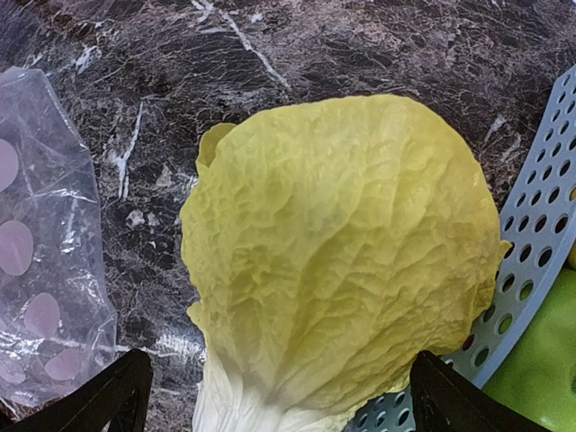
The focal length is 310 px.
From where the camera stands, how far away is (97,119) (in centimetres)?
20.5

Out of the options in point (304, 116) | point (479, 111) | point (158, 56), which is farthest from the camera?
point (158, 56)

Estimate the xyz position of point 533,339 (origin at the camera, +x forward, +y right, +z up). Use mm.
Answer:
(73, 84, -41)

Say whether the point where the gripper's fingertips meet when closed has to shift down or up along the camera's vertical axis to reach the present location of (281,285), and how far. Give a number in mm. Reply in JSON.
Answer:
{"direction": "up", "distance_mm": 33}

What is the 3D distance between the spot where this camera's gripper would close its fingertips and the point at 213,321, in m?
0.03

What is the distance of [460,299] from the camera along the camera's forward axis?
0.283 feet

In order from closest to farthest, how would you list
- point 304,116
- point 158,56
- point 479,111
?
point 304,116, point 479,111, point 158,56

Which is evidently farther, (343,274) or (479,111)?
(479,111)

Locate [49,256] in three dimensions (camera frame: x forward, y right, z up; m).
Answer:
(0.217, -0.201, -0.035)

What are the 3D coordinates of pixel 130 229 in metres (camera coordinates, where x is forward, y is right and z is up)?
(0.198, -0.103, -0.009)

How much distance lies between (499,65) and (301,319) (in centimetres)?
19.8

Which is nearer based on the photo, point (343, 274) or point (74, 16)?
point (343, 274)

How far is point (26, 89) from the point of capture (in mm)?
229

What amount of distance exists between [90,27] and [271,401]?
0.32 metres

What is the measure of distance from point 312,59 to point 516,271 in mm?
159

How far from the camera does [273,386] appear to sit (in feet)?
0.29

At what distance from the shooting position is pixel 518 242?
0.359ft

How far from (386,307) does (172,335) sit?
0.16 meters

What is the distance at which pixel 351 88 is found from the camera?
0.17 metres

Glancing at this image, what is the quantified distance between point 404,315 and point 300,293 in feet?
0.10

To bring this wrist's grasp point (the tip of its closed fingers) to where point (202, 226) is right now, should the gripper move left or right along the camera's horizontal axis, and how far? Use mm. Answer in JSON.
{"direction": "left", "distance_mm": 25}

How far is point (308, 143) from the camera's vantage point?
2.99 inches

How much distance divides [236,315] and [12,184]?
0.951ft

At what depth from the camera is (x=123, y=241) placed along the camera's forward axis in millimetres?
199

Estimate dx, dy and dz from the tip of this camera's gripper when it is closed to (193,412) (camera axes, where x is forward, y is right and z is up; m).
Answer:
(0.097, -0.064, -0.093)

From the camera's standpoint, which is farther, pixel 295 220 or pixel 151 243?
pixel 151 243

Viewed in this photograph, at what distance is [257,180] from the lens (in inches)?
3.21
